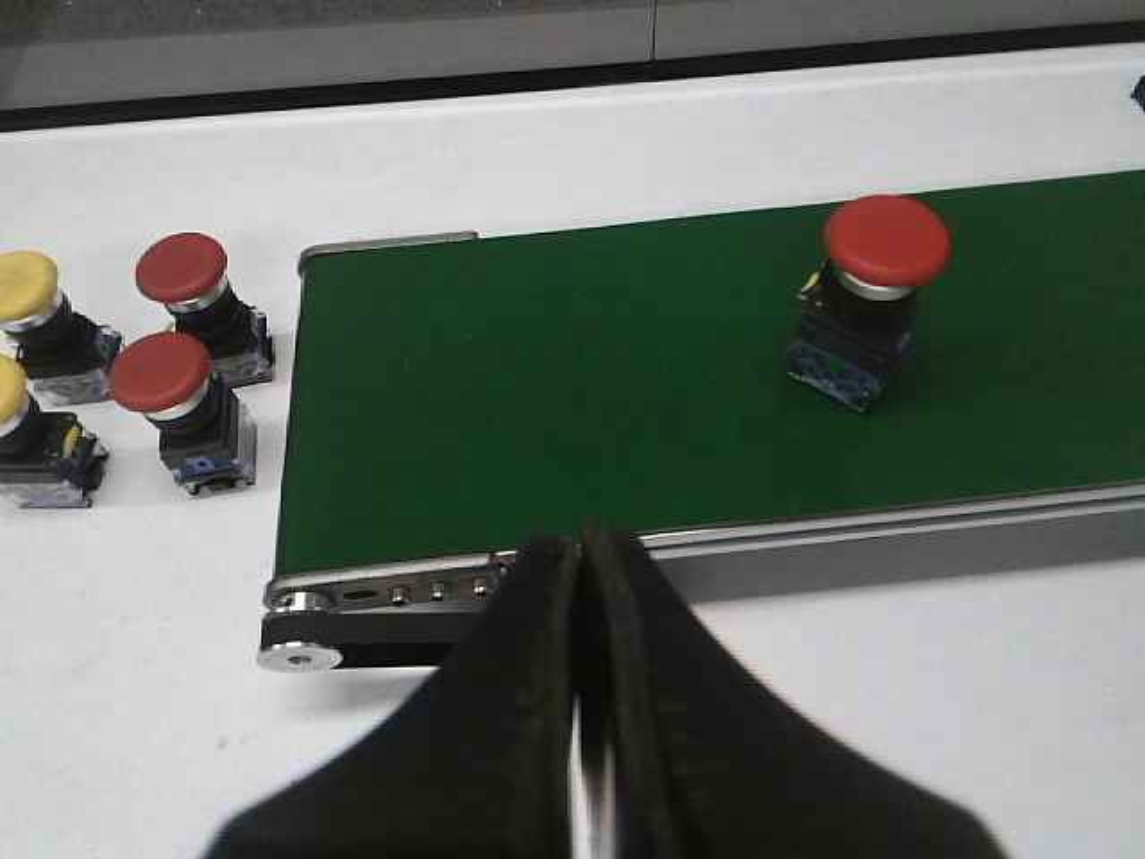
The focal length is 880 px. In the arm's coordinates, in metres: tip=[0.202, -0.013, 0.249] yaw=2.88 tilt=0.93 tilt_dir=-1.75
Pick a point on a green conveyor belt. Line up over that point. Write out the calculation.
Green conveyor belt: pixel (494, 389)
Where the gripper would land: (616, 849)
Offset right in the picture ≈ -0.044 m
Offset up in the picture ≈ 0.153 m
Picture right, in the arm's axes = (cos(yaw), sin(yaw)) = (cos(2.88), sin(2.88)) = (-0.966, 0.259)
Picture up, in the arm's axes = (-sin(yaw), cos(yaw)) = (-0.259, -0.966)
Move = offset right × picture right + offset up × picture up = -0.044 × (-0.966, 0.259) + 0.153 × (-0.259, -0.966) = (0.003, -0.159) m
Goal = tip + move = (0.202, -0.013) + (0.003, -0.159) = (0.205, -0.172) m
Distance to move = √(0.003² + (-0.159)²) = 0.159 m
Lined up before moving (within 0.02 m)? 0.159 ≥ 0.02, so no
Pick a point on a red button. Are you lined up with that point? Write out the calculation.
Red button: pixel (888, 240)
Where the gripper would land: (616, 849)
Offset right in the picture ≈ 0.094 m
Offset up in the picture ≈ 0.166 m
Picture right, in the arm's axes = (cos(yaw), sin(yaw)) = (cos(2.88), sin(2.88)) = (-0.966, 0.259)
Picture up, in the arm's axes = (-sin(yaw), cos(yaw)) = (-0.259, -0.966)
Move = offset right × picture right + offset up × picture up = 0.094 × (-0.966, 0.259) + 0.166 × (-0.259, -0.966) = (-0.134, -0.136) m
Goal = tip + move = (0.202, -0.013) + (-0.134, -0.136) = (0.068, -0.149) m
Distance to move = √((-0.134)² + (-0.136)²) = 0.191 m
Lined up (within 0.02 m)? 0.191 ≥ 0.02, so no
